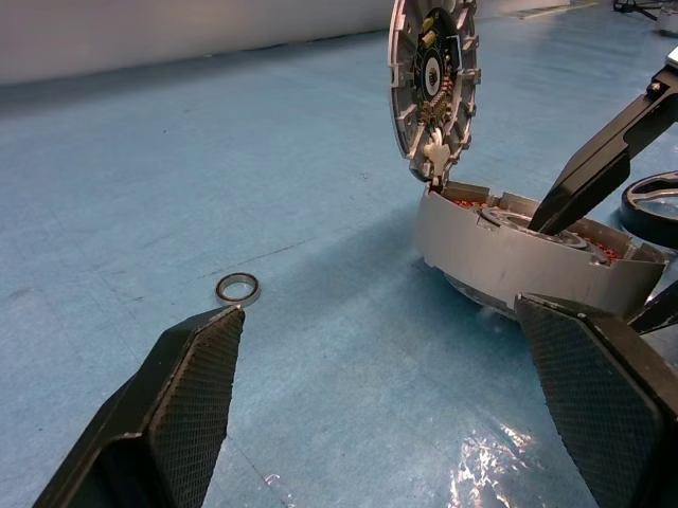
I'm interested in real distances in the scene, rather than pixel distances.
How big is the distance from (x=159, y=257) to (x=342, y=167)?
0.450ft

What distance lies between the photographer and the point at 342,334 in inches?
6.81

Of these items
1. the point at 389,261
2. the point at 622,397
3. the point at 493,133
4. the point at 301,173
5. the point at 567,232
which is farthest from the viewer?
the point at 493,133

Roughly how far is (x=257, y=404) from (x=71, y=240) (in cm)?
14.7

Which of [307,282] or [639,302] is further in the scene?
[307,282]

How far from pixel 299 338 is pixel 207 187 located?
0.140m

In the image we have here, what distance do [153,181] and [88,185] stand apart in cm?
4.0

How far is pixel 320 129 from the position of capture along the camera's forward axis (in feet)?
1.131

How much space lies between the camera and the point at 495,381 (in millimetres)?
155

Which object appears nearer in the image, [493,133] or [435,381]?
[435,381]

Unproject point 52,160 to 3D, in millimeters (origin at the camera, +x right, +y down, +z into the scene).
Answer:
(-203, -69, 291)

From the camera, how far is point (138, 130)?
33.4 centimetres

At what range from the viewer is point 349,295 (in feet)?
0.628

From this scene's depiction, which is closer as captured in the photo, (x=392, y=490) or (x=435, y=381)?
(x=392, y=490)

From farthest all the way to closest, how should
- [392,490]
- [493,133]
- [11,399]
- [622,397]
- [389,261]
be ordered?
[493,133] → [389,261] → [11,399] → [392,490] → [622,397]

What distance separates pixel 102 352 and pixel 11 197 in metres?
0.158

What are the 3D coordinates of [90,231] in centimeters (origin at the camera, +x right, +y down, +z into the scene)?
(-13.6, -1.5, 22.6)

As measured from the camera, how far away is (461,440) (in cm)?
13.7

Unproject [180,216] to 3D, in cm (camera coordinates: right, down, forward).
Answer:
(-9.2, -2.4, 24.0)

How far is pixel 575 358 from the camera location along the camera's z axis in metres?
0.080

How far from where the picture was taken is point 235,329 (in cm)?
10.0

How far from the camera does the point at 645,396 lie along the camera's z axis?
6.1cm

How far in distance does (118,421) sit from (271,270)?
0.473 feet
